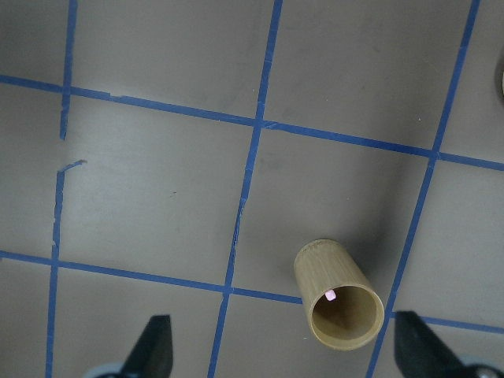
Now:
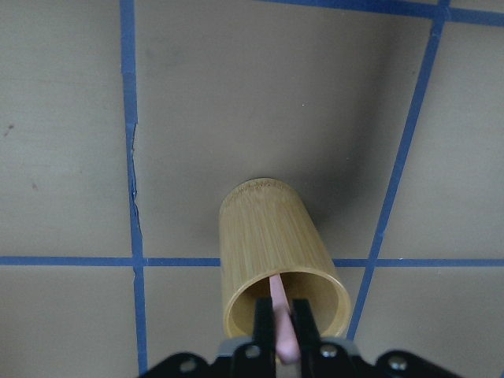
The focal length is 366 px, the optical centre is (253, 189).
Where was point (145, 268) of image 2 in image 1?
[230, 295]
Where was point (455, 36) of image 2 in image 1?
[443, 168]
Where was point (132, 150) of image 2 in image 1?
[241, 214]
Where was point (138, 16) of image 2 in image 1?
[260, 141]
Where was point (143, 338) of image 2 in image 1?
[217, 351]
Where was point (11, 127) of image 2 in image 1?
[174, 192]
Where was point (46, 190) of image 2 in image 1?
[183, 233]
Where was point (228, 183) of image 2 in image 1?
[295, 243]
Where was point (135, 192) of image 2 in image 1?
[236, 241]
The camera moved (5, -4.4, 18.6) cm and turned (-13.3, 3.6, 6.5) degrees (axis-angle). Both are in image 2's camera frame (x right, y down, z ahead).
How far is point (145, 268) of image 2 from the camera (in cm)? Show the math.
Same point in image 1: (230, 295)
Lens distortion: small
Corrected for the turn = (230, 295) rotated by (13.3, -3.6, -6.5) degrees = (215, 211)
Parallax in x = 215 - 145 = 70 px
Pixels from centre = 215 - 253 = -38 px
Depth = (focal length · move right - pixels from centre · move ahead) / parallax = (366 · 5 - (-38) · 18.6) / 70 = (1830 - (-706.8)) / 70 = 2536.8 / 70 = 36.2 cm
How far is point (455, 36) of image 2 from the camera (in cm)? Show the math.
Same point in image 1: (443, 168)
Lens distortion: small
Corrected for the turn = (443, 168) rotated by (13.3, -3.6, -6.5) degrees = (414, 61)
Parallax in x = 414 - 455 = -41 px
Pixels from centre = 414 - 253 = 161 px
Depth = (focal length · move right - pixels from centre · move ahead) / parallax = (366 · 5 - 161 · 18.6) / (-41) = (1830 - 2994.6) / (-41) = -1164.6 / (-41) = 28.4 cm
